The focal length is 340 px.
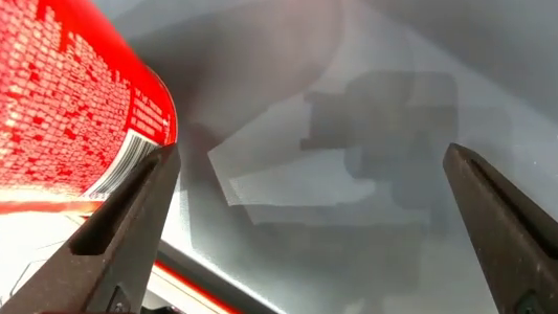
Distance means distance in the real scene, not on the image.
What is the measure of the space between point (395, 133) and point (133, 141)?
0.106 meters

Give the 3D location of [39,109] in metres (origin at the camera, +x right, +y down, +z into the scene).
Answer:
(-0.051, -0.010, 0.074)

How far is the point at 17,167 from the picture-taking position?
3.03 inches

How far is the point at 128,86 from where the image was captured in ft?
0.335

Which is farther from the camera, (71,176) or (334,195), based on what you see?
(334,195)

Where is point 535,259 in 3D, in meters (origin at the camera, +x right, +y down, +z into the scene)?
(0.058, 0.023, 0.076)

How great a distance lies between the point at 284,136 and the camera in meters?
0.147

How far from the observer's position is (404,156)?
0.491ft

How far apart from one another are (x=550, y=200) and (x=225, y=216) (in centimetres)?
14.4

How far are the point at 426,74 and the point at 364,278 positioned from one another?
95 mm

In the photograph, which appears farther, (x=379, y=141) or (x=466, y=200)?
(x=379, y=141)

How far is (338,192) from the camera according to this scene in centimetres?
14.5

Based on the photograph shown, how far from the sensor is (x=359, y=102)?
152mm

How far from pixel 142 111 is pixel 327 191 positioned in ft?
0.255

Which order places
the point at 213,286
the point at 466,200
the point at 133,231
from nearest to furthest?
the point at 133,231 → the point at 466,200 → the point at 213,286

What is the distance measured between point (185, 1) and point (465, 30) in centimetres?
12.9

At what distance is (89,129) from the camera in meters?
0.090

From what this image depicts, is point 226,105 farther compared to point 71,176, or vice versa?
point 226,105

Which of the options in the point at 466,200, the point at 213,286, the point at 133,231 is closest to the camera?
the point at 133,231

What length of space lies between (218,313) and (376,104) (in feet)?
0.363

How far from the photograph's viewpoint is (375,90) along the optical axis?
0.154 meters

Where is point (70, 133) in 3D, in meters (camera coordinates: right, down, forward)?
(-0.051, -0.006, 0.085)

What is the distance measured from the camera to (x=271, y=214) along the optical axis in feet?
0.462
